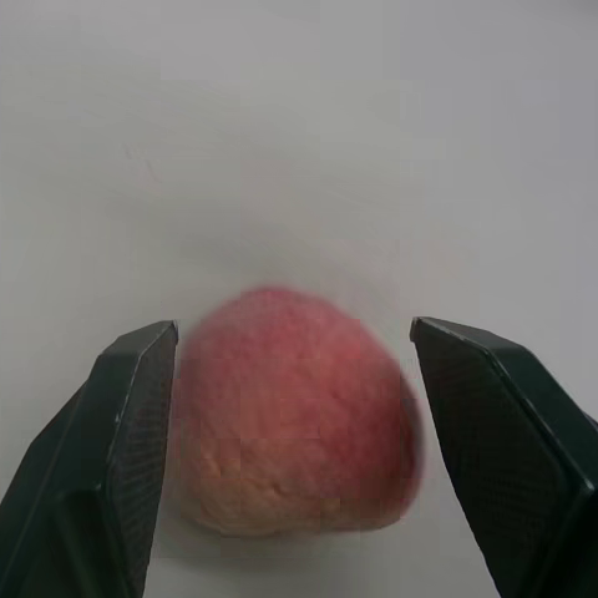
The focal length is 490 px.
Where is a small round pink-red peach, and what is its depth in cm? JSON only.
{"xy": [293, 411], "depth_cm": 8.5}
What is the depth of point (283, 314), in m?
0.096
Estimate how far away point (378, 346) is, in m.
0.091
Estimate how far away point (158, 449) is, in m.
0.076
